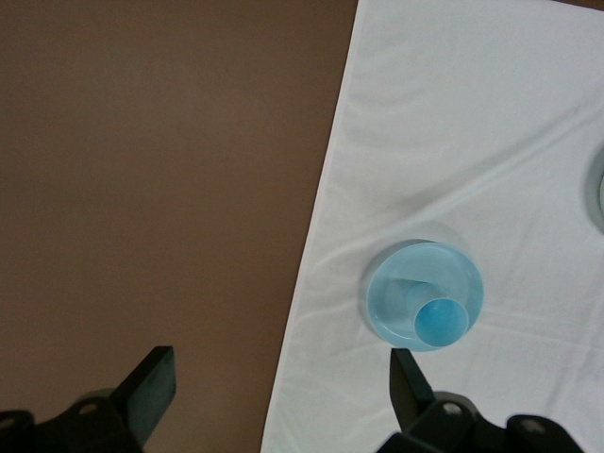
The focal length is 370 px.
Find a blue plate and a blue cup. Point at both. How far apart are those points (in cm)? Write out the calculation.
Blue plate: at (394, 285), depth ≈ 58.1 cm
Blue cup: at (443, 322), depth ≈ 53.9 cm
Difference in the image plane ≈ 7.8 cm
Depth difference = 58.1 − 53.9 = 4.2 cm
Distance = √(difference in the image plane² + depth difference²) = √(7.8² + 4.2²) = 8.9 cm
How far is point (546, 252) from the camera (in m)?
0.574
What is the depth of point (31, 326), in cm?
60.2
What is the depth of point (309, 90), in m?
0.520
